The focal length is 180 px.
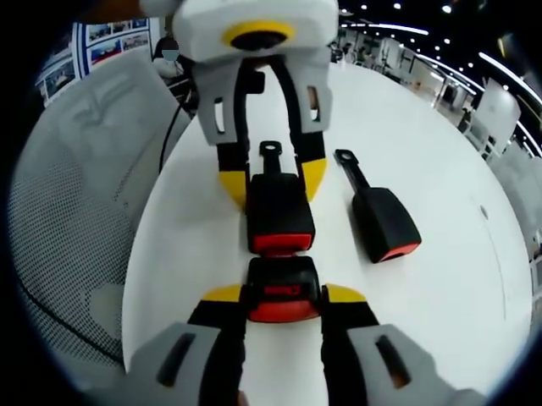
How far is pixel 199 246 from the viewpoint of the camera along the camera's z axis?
14.3cm

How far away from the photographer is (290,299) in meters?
0.102

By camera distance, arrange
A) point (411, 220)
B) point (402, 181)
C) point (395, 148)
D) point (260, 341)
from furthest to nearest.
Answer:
point (395, 148) → point (402, 181) → point (411, 220) → point (260, 341)

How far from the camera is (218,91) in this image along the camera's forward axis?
9.6cm

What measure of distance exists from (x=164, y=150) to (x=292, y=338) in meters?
0.286

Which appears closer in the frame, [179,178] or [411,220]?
[411,220]

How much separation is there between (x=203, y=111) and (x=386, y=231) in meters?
0.165

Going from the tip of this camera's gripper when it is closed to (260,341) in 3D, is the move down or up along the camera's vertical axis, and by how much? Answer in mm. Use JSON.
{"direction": "down", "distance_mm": 34}

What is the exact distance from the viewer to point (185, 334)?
0.051 meters

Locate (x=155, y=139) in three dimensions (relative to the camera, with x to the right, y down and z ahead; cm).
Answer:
(-18.1, -10.1, 20.9)

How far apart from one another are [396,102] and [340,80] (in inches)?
8.98

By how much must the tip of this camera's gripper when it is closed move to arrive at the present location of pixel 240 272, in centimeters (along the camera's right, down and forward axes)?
(-3.3, -1.1, 0.7)

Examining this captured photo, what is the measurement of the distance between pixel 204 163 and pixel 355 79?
2.573 ft

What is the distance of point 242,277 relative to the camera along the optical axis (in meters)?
0.130

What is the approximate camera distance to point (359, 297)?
0.082 m

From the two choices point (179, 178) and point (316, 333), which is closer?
point (316, 333)

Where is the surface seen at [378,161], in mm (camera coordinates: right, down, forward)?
(148, -67, 225)

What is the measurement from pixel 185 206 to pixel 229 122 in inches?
3.93

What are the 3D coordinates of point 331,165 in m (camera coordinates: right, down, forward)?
(0.067, -0.052, 0.211)

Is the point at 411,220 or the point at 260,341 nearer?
the point at 260,341

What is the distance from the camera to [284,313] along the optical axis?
100 millimetres

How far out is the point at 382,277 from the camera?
0.132 meters

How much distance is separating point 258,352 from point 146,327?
96mm

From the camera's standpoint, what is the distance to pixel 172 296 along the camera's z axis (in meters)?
0.115

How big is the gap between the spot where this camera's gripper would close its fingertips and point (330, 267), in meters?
0.044

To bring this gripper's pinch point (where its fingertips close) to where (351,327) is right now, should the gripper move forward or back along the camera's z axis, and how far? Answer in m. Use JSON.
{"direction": "back", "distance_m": 0.067}

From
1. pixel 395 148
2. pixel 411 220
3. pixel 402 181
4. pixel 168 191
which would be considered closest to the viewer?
pixel 411 220
